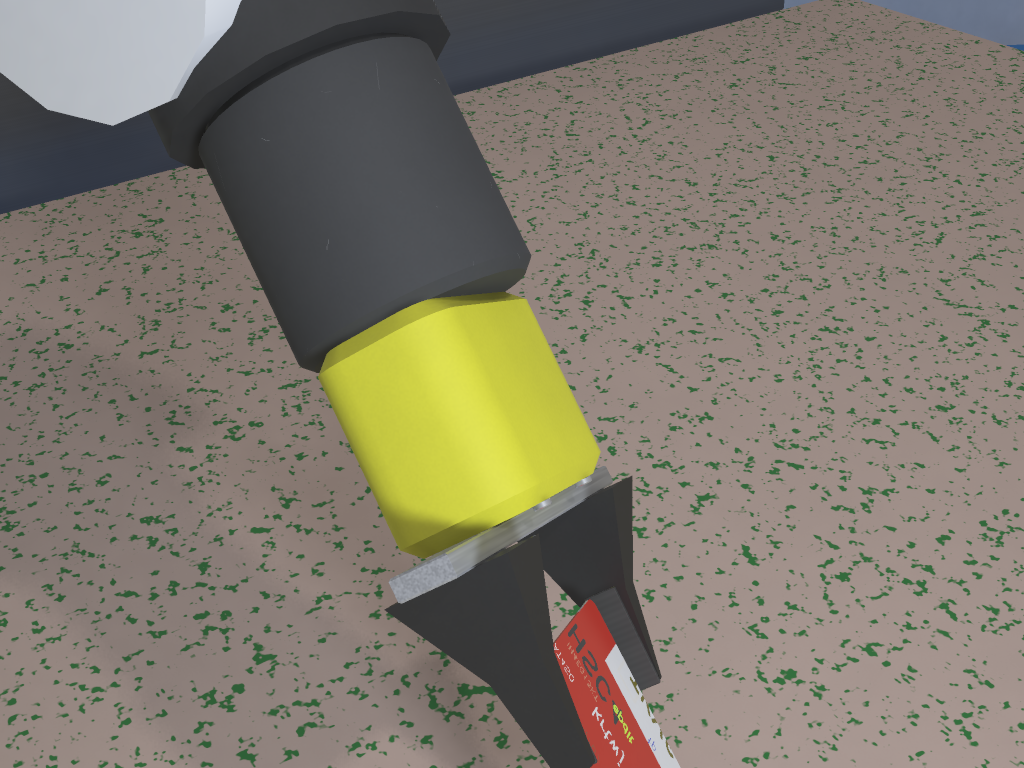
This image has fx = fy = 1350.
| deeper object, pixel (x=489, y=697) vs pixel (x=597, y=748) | pixel (x=489, y=697) |
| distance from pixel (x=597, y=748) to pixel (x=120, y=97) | 20.1 centimetres |
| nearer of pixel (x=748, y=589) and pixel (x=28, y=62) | pixel (x=28, y=62) |
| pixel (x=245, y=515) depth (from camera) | 59.6 centimetres |
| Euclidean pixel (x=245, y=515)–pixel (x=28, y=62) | 28.3 centimetres |
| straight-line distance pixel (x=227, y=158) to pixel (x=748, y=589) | 30.8 centimetres |
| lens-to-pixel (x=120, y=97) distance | 33.9 centimetres |
